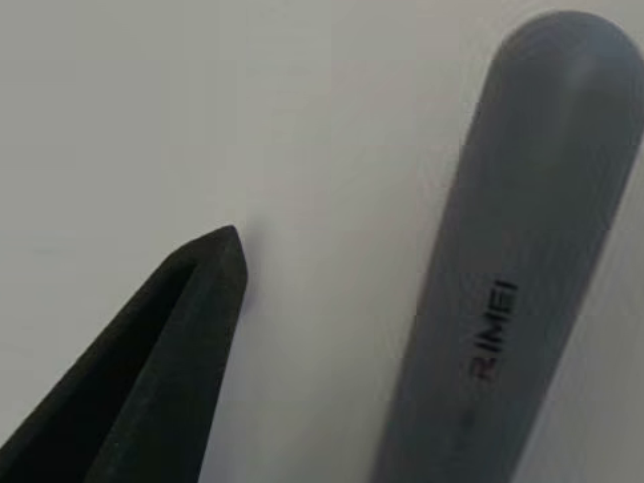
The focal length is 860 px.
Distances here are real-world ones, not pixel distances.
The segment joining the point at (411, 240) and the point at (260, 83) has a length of 0.034 m.
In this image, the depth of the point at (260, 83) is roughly 0.140 m.
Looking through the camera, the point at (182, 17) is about 0.142 m away.
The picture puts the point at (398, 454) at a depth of 0.119 m.
